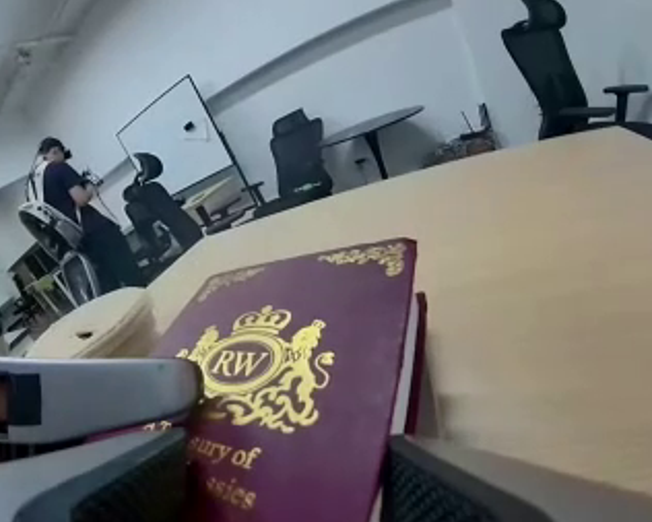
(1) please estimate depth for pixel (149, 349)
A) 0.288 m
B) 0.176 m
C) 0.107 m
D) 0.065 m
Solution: A)
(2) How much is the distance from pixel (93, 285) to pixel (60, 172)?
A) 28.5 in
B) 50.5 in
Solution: A)
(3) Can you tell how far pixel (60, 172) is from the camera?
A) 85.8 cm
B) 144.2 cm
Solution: B)
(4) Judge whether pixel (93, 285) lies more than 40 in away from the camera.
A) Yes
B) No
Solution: A)
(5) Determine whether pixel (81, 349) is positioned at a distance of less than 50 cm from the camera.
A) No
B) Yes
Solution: B)
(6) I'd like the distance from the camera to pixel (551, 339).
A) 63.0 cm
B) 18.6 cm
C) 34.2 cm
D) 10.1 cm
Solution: B)
